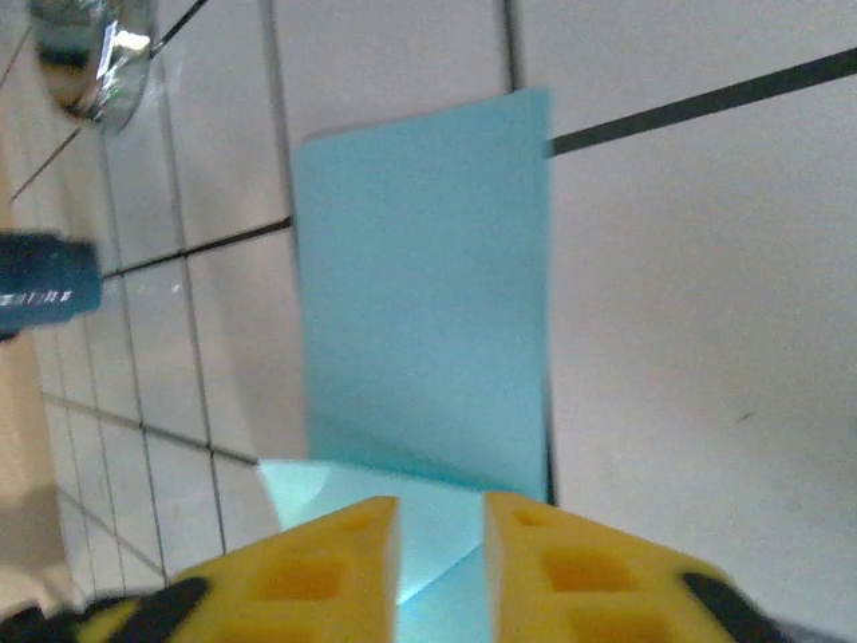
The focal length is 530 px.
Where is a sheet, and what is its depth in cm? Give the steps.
Position in the image: (429, 296)
Opposite edges: (421, 116), (422, 476)
Span in the image = sqrt((422 - 421)**2 + (476 - 116)**2) = 360 px
Real span ~ 10.6 cm
Distance from the camera = focal length * real span / span in the image = 530 * 10.6 / 360 = 15.6 cm
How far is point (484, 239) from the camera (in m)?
0.14
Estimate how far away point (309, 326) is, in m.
0.20
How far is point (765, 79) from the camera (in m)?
0.09
